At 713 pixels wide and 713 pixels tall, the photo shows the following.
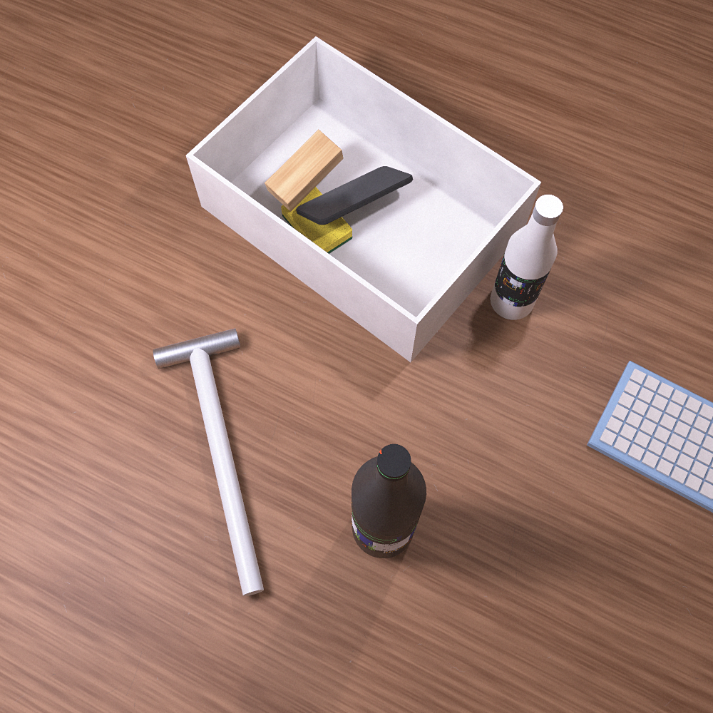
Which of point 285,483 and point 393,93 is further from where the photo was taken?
point 393,93

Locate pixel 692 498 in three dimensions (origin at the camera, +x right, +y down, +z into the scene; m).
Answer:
(0.411, 0.174, 1.008)

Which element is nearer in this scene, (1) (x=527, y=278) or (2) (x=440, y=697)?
(2) (x=440, y=697)

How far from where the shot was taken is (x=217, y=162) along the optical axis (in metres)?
1.13

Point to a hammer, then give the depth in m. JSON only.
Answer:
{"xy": [219, 444], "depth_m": 1.018}

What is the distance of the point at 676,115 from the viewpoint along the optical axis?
124.6 centimetres

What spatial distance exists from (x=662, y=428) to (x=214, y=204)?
0.66 metres

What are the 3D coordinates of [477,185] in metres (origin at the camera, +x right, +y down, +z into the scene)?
(0.168, -0.238, 1.146)

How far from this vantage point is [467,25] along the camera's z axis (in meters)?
1.31

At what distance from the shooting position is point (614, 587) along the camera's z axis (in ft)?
3.21

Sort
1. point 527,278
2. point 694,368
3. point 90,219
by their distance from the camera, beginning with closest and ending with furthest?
1. point 527,278
2. point 694,368
3. point 90,219

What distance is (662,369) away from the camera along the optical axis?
1.09 meters

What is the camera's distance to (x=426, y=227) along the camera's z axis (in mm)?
1165

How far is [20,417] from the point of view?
105.8 cm

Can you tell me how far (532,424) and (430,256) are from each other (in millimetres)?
273

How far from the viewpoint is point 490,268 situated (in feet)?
3.72

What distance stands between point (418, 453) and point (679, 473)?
12.61 inches

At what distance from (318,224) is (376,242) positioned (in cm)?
10.2
